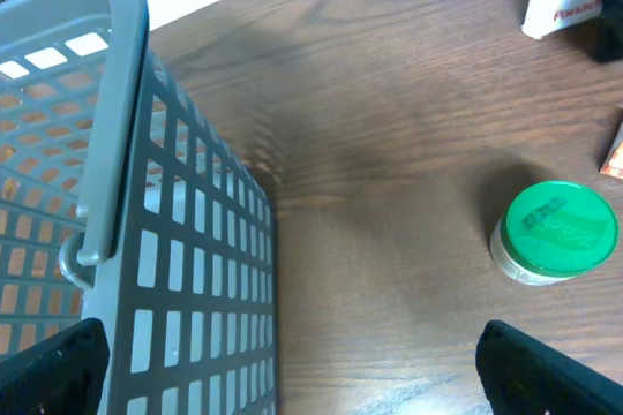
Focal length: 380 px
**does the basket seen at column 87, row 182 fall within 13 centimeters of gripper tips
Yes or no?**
Yes

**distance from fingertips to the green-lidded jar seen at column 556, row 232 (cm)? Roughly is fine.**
About 24 centimeters

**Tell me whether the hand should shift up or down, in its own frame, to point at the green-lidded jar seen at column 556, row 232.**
Down

